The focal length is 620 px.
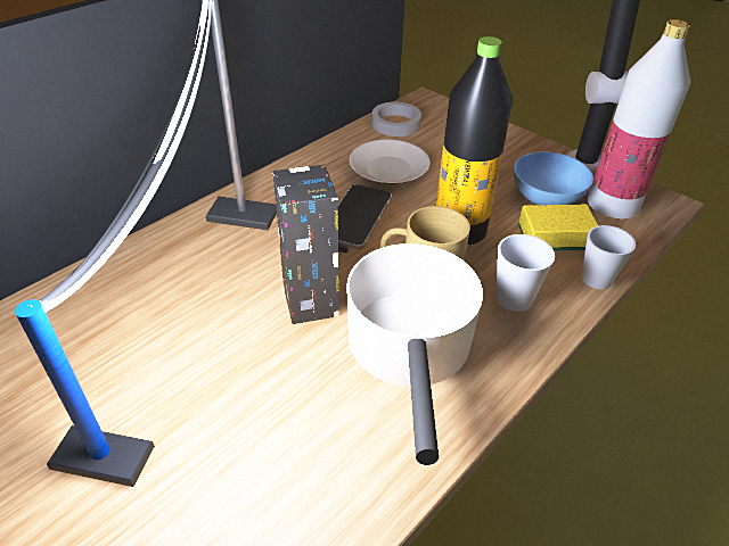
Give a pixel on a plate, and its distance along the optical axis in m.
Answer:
(390, 160), 1.154 m

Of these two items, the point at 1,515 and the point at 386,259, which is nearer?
the point at 1,515

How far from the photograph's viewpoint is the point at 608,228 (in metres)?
0.90

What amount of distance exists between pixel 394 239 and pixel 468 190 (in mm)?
148

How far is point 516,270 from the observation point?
0.81 m

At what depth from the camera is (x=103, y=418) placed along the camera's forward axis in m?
0.73

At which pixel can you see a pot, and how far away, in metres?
(414,306), 0.874 metres

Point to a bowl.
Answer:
(551, 178)

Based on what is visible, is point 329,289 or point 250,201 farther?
point 250,201

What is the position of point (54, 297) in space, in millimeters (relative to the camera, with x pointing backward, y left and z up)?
(-554, 280, -22)

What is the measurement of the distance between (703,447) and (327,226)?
1145 mm

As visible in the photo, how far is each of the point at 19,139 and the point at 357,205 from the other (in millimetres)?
508

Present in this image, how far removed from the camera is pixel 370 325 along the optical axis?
0.72 meters

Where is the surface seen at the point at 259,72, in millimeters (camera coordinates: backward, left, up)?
(-1118, 191, 365)

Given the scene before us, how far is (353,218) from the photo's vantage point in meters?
1.01

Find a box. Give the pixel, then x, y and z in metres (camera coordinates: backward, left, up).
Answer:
(308, 241), at (-0.757, 0.069, 0.038)

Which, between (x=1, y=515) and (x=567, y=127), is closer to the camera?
(x=1, y=515)

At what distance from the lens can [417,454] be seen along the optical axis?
22.53 inches

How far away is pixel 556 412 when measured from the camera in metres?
1.47

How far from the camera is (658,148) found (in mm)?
955

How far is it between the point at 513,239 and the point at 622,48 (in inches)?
15.16
